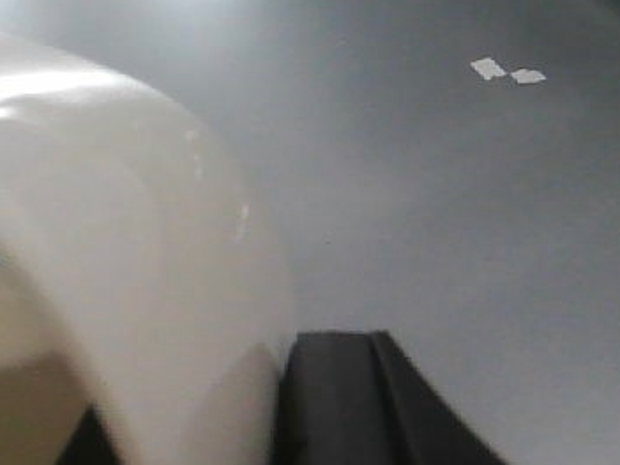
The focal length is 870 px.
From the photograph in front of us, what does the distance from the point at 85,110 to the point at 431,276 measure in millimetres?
1288

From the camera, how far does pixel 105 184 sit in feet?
0.343

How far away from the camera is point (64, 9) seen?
1.962 m

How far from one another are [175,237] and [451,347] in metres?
1.214

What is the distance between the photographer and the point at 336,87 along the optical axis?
1.717m

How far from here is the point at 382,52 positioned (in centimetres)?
178.9

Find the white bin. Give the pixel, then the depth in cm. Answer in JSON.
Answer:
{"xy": [41, 223], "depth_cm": 9.0}

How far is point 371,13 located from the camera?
6.200ft

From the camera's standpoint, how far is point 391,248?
1424mm

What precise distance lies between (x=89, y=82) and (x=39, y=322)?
0.059 m

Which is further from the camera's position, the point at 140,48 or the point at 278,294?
the point at 140,48

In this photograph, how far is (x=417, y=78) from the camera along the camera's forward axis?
1724 mm

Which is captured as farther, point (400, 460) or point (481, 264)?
point (481, 264)

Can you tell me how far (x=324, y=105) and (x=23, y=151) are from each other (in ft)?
5.276

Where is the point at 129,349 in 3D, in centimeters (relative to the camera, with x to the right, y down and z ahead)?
(-1.9, 1.2, 9.0)

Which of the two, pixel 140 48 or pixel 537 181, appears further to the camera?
pixel 140 48

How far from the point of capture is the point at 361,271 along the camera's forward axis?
1396 mm

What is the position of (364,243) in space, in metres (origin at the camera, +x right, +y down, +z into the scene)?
(0.088, 0.016, 1.435)
